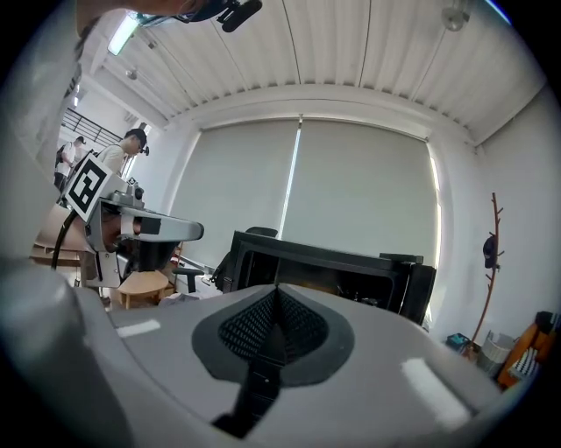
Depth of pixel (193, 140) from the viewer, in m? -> About 1.73 m
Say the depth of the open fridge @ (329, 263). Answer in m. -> About 0.22 m
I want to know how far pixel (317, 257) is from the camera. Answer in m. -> About 0.23 m
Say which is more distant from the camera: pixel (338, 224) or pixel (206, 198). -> Pixel (206, 198)
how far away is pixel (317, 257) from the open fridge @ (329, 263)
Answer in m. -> About 0.02 m
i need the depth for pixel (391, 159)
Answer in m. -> About 1.10 m
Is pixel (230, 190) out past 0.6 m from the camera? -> Yes
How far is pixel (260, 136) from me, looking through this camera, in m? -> About 1.50 m
